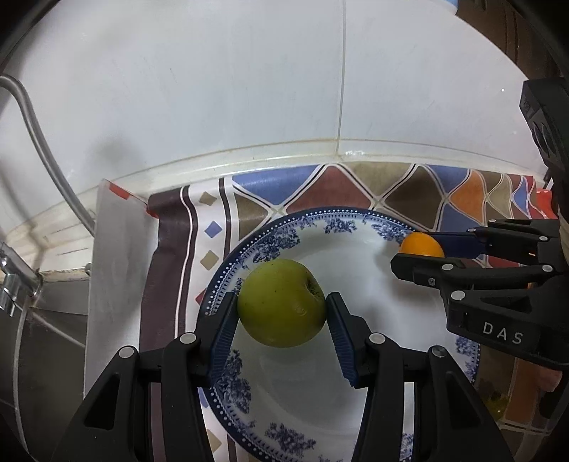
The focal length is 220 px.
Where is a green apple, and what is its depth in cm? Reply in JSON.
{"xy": [281, 307], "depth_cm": 9.2}
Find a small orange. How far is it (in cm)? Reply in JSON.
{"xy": [418, 242], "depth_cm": 13.1}
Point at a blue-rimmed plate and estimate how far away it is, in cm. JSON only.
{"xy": [287, 404], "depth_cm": 10.5}
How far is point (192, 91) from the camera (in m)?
0.14
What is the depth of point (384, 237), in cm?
18.1
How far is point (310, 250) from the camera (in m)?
0.18
